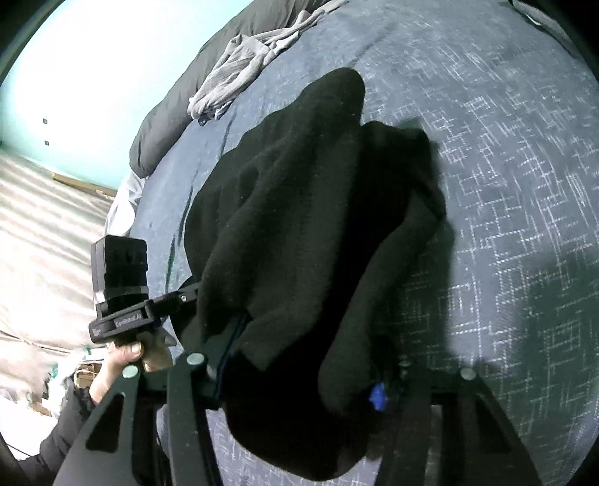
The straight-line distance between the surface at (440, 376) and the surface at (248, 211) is 11.5 cm.
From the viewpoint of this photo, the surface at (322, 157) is 10.5 cm away.
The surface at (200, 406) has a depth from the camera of 6.0 cm.
